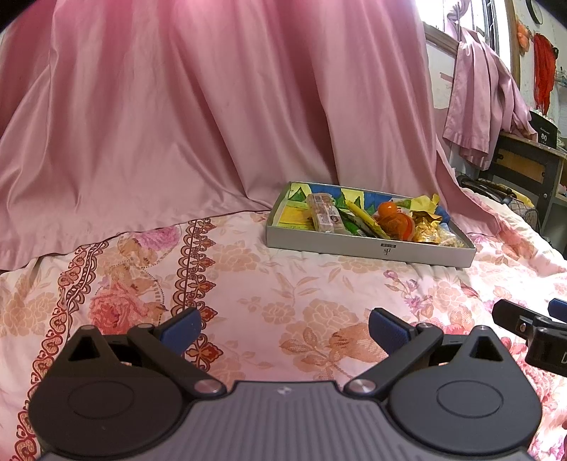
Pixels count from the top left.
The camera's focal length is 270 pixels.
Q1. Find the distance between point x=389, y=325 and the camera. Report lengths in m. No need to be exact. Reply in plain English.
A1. It's 0.11m away.

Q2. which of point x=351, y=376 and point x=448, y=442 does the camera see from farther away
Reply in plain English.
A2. Point x=351, y=376 is the farther one.

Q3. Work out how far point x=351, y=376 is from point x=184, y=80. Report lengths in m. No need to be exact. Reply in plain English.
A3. Just about 0.54m.

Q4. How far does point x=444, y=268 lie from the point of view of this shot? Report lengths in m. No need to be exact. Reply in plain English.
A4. Looks like 0.36m.

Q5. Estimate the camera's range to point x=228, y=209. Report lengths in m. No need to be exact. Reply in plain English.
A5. About 0.49m.

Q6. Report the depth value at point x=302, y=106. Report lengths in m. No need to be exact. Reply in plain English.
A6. Around 0.53m.

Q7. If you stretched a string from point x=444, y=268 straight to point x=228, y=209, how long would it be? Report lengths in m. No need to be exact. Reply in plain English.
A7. I'd say 0.40m.

